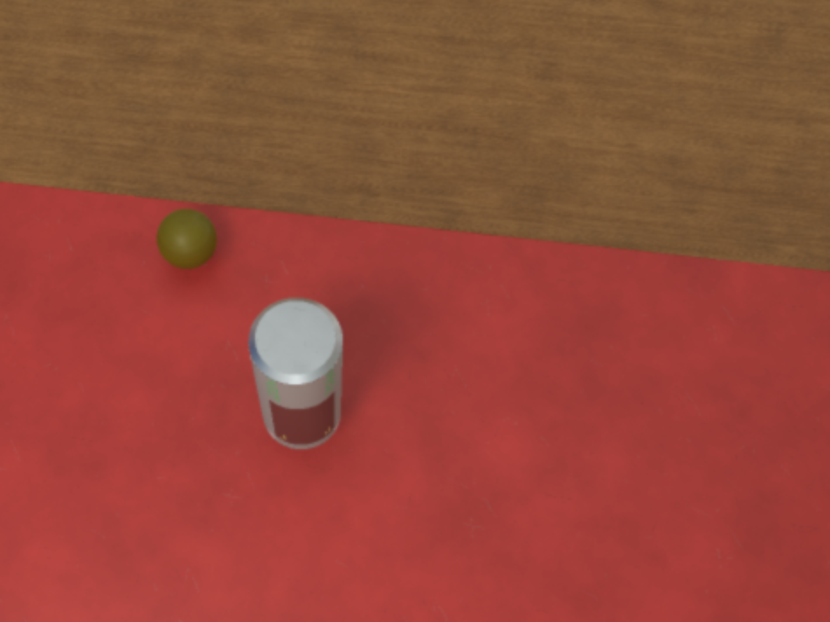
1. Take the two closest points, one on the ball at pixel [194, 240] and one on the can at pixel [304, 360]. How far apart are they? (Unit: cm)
roughly 10.1 centimeters
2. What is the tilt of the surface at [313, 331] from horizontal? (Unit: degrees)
roughly 0°
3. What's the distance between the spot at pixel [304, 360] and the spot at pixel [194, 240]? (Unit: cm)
roughly 17.8 centimeters
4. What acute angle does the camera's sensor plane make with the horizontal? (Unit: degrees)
roughly 25°
